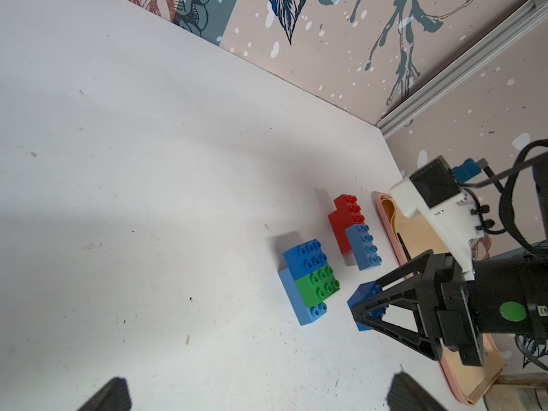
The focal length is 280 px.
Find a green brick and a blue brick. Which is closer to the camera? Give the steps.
Green brick: pixel (317, 286), depth ≈ 31.6 cm
Blue brick: pixel (359, 237), depth ≈ 41.5 cm
Comparison: 31.6 < 41.5
Closer to the camera: green brick
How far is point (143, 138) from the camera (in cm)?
30.1
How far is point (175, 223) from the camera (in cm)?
28.2
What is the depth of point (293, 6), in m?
0.505
